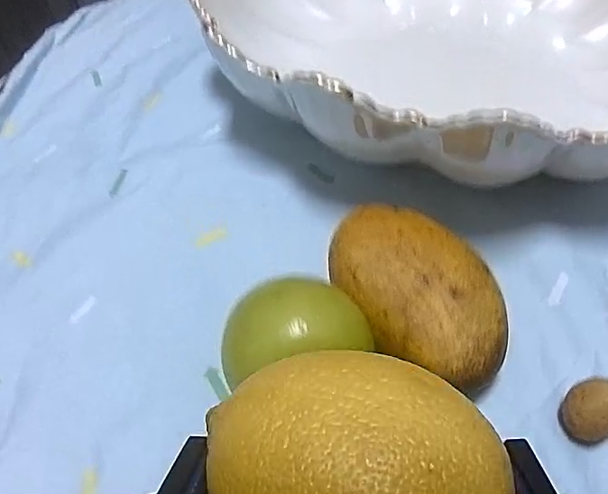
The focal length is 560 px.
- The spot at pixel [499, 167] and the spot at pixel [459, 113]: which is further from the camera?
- The spot at pixel [459, 113]
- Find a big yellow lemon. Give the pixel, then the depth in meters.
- [360, 491], 0.081m
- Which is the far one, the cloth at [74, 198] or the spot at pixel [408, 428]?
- The cloth at [74, 198]
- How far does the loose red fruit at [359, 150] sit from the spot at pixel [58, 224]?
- This image doesn't seem to have a loose red fruit in it.
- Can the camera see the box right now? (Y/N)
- N
